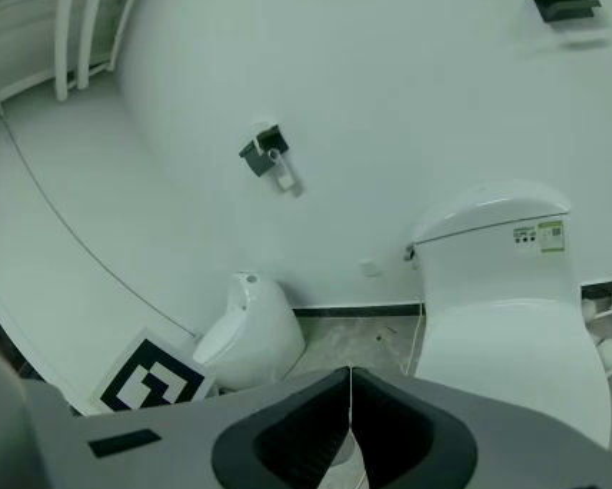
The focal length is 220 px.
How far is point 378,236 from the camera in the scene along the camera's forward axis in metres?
0.88

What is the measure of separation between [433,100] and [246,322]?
3.985ft

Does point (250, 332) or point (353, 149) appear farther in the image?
point (250, 332)

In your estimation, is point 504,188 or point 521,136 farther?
point 521,136

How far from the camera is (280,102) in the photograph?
0.79 m

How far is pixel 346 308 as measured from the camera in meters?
1.28

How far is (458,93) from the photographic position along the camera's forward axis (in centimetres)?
45.4

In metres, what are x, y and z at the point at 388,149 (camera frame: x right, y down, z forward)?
(0.265, -0.328, 0.666)

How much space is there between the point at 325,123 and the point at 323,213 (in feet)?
1.25

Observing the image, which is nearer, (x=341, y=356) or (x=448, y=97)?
(x=448, y=97)

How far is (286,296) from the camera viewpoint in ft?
5.27

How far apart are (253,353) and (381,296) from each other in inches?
29.33

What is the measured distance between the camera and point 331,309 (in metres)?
1.38

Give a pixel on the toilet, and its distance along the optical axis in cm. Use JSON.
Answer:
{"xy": [509, 320], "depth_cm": 30.5}

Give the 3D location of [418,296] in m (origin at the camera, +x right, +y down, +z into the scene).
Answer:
(0.538, 0.250, 0.924)

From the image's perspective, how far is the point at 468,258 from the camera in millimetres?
402

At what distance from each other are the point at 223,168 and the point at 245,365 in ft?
3.48

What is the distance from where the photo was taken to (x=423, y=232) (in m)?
0.46
